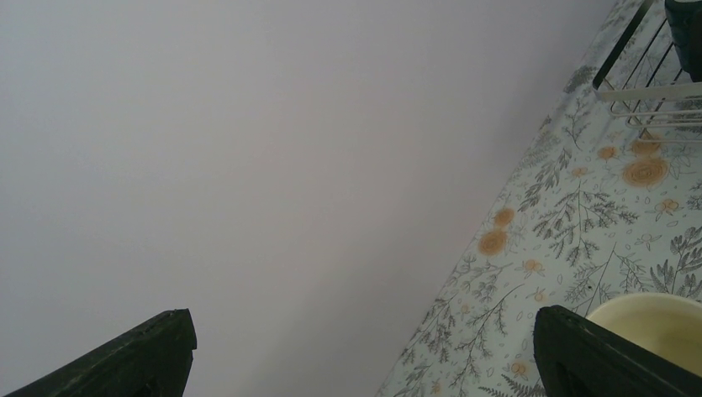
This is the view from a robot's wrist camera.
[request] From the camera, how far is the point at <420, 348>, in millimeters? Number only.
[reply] 450
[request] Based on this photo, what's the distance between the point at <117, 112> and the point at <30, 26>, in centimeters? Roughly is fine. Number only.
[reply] 7
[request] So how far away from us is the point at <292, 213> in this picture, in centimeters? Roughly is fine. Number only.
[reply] 37
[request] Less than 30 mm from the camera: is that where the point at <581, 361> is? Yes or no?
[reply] no
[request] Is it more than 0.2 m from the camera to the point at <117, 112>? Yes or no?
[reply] yes
